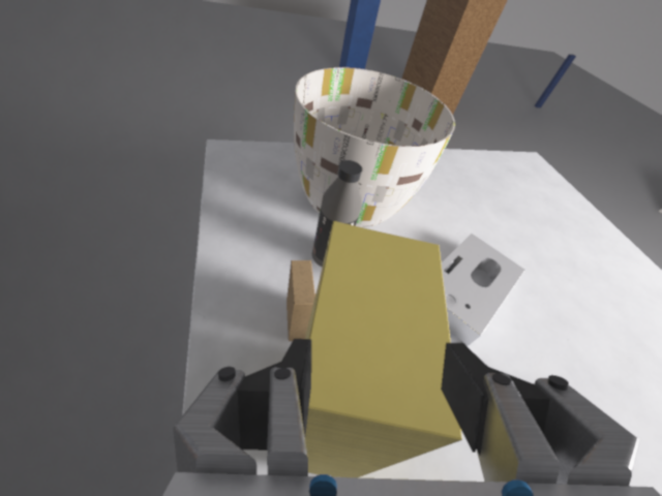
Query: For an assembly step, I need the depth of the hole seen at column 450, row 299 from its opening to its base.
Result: 3 millimeters.
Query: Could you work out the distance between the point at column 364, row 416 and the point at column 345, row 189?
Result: 297 millimeters.
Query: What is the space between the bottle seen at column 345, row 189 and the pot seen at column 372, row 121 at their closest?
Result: 17 millimeters.
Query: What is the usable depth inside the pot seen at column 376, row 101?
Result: 186 millimeters.
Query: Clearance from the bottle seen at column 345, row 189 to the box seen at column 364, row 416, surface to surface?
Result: 147 millimeters.
